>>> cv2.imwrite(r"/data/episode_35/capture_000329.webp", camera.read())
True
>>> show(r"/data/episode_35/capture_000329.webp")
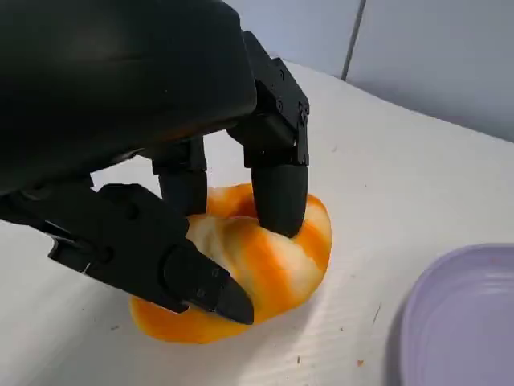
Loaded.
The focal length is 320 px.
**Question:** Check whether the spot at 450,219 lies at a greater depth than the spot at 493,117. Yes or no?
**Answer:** no

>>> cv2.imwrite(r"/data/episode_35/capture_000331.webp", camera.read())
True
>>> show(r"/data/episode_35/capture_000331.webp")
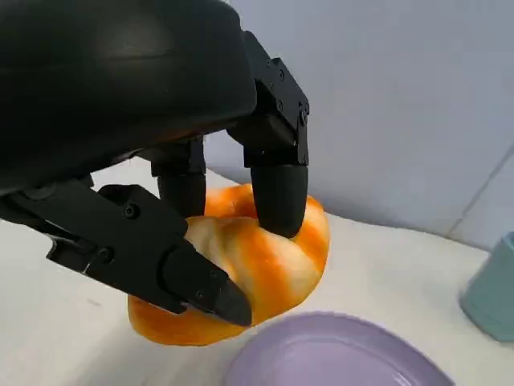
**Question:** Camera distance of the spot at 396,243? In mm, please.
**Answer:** Roughly 448 mm.

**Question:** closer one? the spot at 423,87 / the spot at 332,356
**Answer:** Should be the spot at 332,356.

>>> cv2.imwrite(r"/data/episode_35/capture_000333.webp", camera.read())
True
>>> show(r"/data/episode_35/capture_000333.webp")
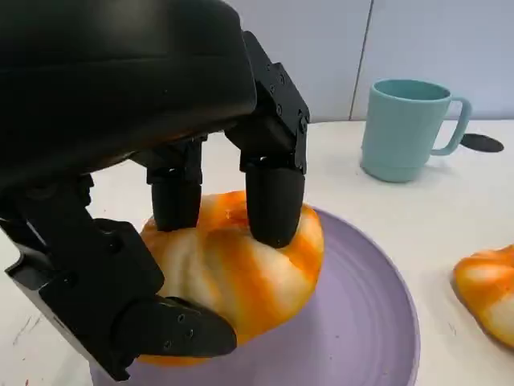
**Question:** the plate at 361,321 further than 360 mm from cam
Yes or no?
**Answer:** no

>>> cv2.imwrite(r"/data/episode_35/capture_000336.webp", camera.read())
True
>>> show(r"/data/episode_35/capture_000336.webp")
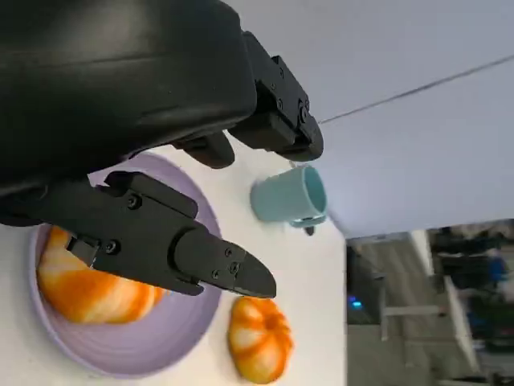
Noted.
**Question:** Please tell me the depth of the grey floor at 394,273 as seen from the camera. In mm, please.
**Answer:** The grey floor at 394,273 sits about 3823 mm away.

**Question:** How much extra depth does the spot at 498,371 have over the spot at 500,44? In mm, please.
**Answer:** The spot at 498,371 sits 3276 mm further back.

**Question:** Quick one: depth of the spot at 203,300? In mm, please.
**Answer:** Depth: 347 mm.

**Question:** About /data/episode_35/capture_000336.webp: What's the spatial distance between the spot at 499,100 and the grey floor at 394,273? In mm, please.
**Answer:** Estimated: 3794 mm.

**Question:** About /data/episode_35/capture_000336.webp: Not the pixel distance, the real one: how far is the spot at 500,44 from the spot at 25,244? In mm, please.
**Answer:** Somewhere around 522 mm.

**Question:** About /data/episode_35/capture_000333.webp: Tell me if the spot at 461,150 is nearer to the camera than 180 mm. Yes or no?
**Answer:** no

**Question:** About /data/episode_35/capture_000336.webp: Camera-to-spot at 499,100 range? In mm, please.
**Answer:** About 426 mm from the camera.

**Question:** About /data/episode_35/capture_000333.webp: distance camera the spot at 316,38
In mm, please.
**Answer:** Maybe 416 mm.

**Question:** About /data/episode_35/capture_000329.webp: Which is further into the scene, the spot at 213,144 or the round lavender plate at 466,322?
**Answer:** The spot at 213,144 is farther.

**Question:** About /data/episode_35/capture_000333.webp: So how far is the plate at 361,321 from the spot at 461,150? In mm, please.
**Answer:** Somewhere around 330 mm.

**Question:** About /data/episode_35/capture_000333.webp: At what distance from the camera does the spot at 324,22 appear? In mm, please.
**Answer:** Roughly 402 mm from the viewpoint.

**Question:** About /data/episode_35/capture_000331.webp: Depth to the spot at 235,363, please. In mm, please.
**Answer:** That's 226 mm.

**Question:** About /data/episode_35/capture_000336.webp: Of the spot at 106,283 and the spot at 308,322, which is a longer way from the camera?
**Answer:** The spot at 308,322, I'd say.

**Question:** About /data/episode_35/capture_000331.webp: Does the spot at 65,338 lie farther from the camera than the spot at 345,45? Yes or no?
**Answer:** no

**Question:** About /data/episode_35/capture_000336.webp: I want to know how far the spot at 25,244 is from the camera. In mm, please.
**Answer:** 231 mm.

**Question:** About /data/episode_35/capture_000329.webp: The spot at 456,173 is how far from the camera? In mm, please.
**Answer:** 309 mm.

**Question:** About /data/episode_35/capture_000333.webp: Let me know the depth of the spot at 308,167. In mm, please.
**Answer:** It's about 390 mm away.

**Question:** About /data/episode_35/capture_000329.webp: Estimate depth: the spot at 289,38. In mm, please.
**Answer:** I'd estimate 451 mm.

